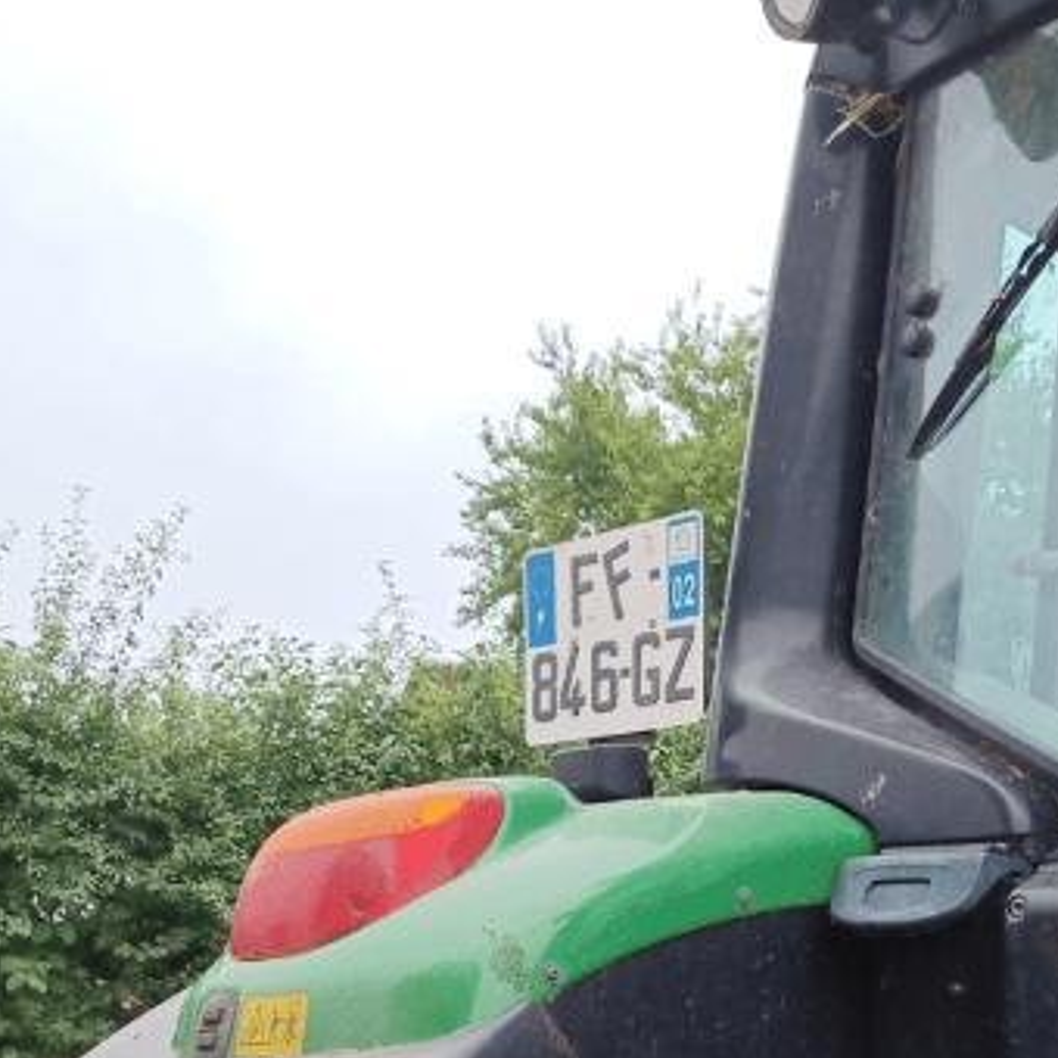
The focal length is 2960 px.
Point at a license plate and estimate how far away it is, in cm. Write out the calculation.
Position in the image: (614, 633)
Opposite edges: (564, 739), (673, 514)
Apparent size = sqrt((673 - 564)**2 + (739 - 514)**2) = 250 px
Real size ~ 25.0 cm
Distance from the camera = focal length * real size / apparent size = 2960 * 25.0 / 250 = 296.0 cm
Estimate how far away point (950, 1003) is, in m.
2.247
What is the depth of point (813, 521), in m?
2.473
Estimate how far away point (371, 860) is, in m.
2.274
